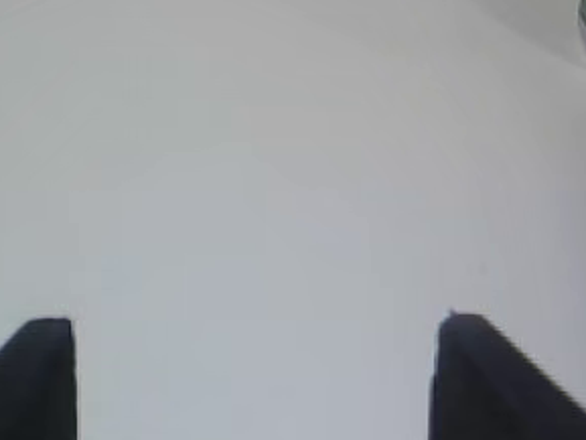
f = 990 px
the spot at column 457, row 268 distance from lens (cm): 48
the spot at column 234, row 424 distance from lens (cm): 47
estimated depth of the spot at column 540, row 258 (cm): 48
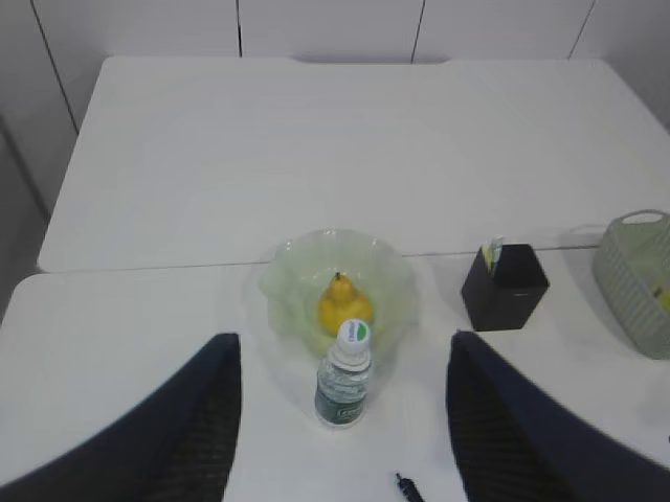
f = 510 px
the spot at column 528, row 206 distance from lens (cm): 92
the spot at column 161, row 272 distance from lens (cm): 77
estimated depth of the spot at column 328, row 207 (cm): 89
